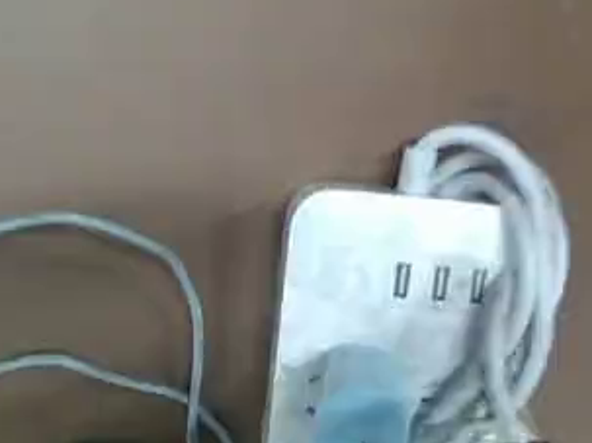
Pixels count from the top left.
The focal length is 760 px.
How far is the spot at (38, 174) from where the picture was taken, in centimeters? 25.4 cm.
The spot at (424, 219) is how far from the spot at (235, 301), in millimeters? 76 mm.
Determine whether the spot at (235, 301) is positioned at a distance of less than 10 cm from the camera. No.
